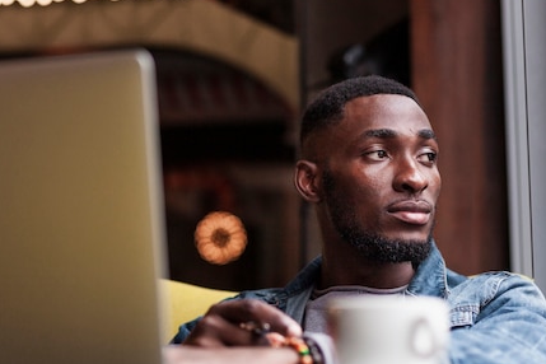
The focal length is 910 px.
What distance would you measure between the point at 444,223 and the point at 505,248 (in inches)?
9.9

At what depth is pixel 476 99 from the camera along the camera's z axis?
2.62m

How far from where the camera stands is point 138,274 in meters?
0.73

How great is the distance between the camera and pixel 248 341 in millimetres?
1187

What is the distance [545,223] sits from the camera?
2157mm

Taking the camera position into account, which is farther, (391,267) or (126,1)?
(126,1)

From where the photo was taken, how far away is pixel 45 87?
29.4 inches

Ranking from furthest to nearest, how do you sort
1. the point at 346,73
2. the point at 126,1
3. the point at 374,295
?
the point at 126,1 → the point at 346,73 → the point at 374,295

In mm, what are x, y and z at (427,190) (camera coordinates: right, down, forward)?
(289, 16, 1726)

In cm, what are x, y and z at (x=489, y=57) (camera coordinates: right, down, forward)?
(61, -35, 261)

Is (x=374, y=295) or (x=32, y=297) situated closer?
(x=32, y=297)

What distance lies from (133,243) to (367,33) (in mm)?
3362

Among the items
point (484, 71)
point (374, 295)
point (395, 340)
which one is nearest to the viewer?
point (395, 340)

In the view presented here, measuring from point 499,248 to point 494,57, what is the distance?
1.77 feet

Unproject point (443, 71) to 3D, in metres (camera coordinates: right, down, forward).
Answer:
(0.52, -0.33, 2.78)

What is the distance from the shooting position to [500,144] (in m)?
2.57

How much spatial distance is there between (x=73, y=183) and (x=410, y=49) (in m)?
2.65

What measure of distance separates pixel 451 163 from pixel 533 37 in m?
0.55

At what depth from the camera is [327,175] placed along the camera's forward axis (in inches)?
73.9

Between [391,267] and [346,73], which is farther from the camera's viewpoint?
[346,73]

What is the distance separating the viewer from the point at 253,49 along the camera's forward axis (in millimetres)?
6961

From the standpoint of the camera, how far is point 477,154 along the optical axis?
259 centimetres

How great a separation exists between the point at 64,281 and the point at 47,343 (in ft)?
0.18
